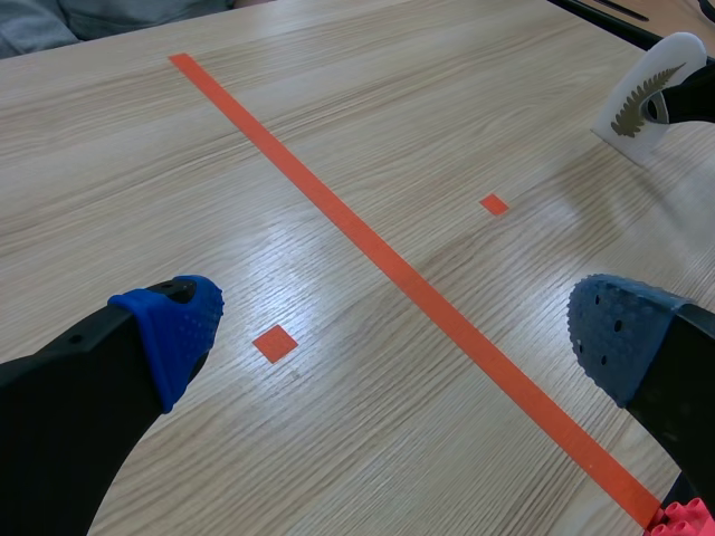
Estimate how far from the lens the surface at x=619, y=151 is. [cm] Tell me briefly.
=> About 43.2 cm.
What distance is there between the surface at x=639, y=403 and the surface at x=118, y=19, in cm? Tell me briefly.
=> approx 76.6 cm
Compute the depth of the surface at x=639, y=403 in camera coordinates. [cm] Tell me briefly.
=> 8.8 cm or so.
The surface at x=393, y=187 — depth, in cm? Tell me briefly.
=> Somewhere near 36.2 cm.
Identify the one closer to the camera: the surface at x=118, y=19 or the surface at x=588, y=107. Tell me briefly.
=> The surface at x=588, y=107, I think.
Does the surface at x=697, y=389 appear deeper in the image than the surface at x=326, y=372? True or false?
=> False
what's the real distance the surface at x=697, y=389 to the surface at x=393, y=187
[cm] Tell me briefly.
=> I get 30.2 cm.
